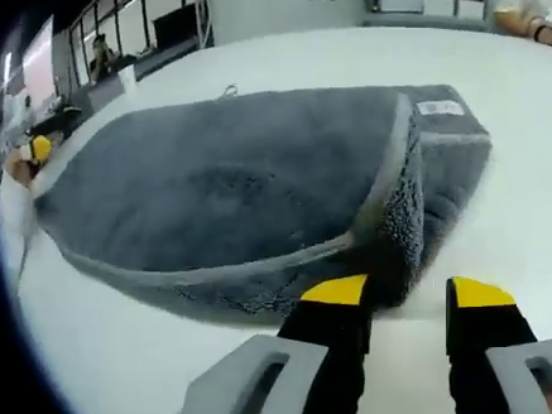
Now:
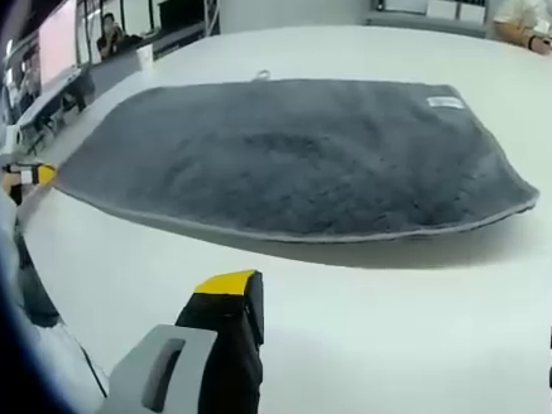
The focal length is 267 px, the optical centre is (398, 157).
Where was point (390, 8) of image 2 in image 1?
[386, 9]
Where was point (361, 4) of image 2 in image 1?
[356, 7]
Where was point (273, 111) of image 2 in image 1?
[229, 136]
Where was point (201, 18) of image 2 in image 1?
[194, 32]
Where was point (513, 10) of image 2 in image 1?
[516, 0]
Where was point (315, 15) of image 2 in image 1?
[310, 22]
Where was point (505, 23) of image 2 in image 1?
[509, 13]
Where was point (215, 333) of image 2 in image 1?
on the gripper
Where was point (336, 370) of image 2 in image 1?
out of view
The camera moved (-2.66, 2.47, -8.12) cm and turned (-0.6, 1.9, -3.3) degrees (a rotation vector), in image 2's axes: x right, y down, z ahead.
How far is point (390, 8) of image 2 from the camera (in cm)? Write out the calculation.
In image 1: (386, 9)
Lens distortion: too large to triangulate
Depth by eye ≈ 207.1 cm
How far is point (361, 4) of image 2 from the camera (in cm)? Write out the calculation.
In image 1: (356, 7)
Lens distortion: too large to triangulate
Depth by eye ≈ 235.2 cm
